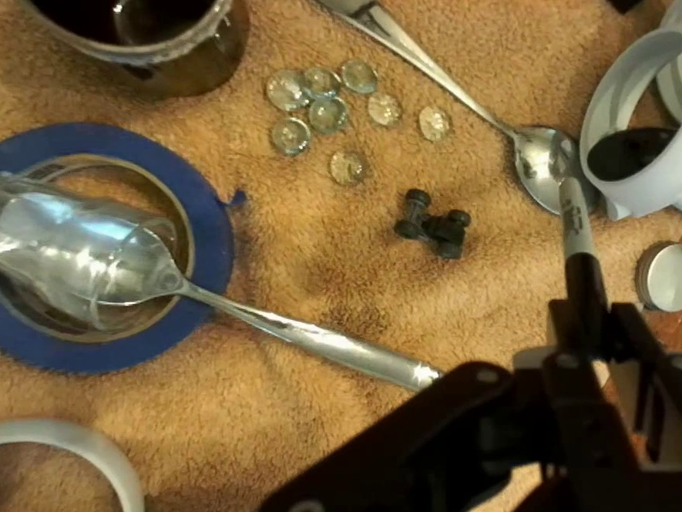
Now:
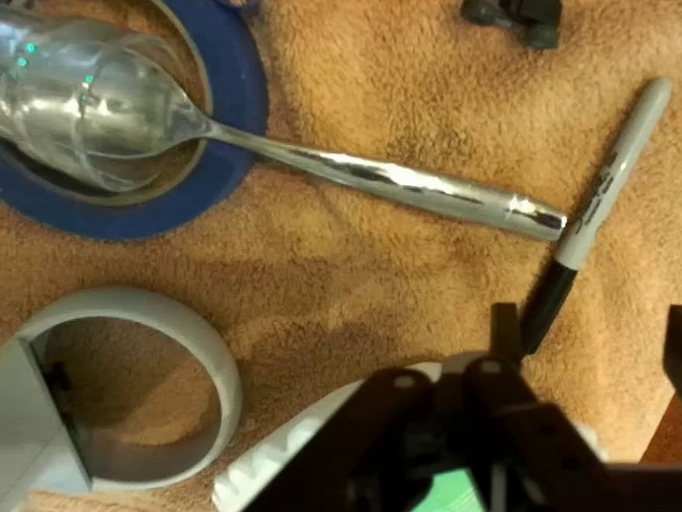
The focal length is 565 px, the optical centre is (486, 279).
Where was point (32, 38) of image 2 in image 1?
[79, 212]
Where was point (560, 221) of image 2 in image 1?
hidden
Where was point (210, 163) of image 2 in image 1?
[176, 315]
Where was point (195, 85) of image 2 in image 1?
[182, 255]
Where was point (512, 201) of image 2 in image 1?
[417, 367]
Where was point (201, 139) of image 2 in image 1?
[176, 296]
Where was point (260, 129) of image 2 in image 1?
[222, 292]
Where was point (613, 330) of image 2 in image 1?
hidden
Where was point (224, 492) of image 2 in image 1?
out of view
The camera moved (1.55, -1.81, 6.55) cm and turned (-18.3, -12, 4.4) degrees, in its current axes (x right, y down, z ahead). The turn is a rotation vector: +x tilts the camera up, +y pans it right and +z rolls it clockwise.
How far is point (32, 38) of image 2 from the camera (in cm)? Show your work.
Same point in image 1: (79, 212)
Lens distortion: small
Without the rotation = (79, 212) rotated by (18.3, 12, -4.4) degrees = (204, 63)
Disparity in x = 204 − 32 = 172 px
Pixels from centre = 204 − 486 = -282 px
Depth = (focal length × move right − pixels from centre × move ahead) ÷ disparity = (565 × 1.55 − (-282) × 6.55) ÷ 172 = (875.75 − (-1847.1)) ÷ 172 = 2722.85 ÷ 172 = 15.8 cm
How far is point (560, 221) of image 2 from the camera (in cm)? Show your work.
Same point in image 1: hidden, so can't triangulate
Depth ≈ 23.6 cm
